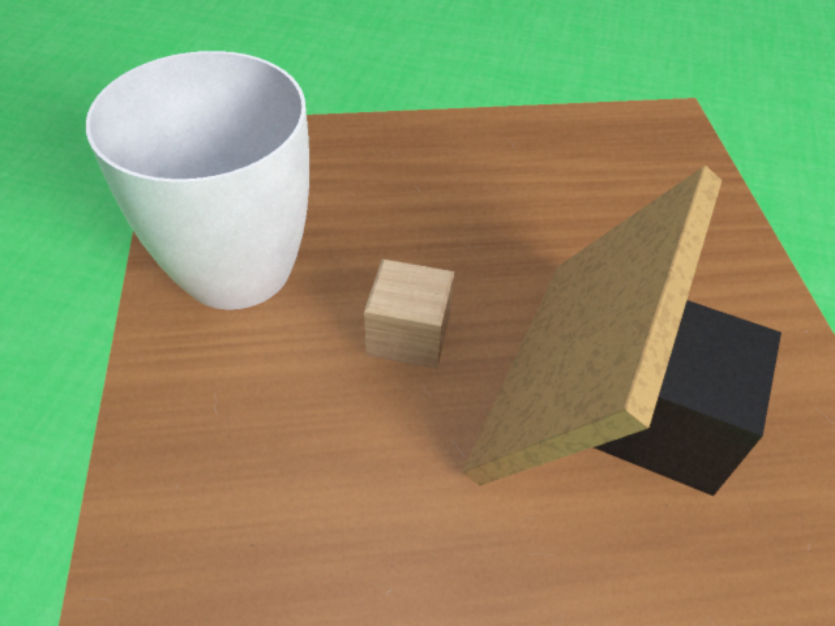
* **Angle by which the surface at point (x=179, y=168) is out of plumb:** 11°
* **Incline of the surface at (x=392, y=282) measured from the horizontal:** 0°
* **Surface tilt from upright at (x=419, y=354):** 0°
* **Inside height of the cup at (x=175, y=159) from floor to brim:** 0.084 meters
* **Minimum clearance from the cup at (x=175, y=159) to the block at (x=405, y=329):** 0.037 meters
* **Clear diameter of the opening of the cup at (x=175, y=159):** 0.077 meters
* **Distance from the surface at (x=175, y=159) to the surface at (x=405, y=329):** 0.131 meters
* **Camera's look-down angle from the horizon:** 51°
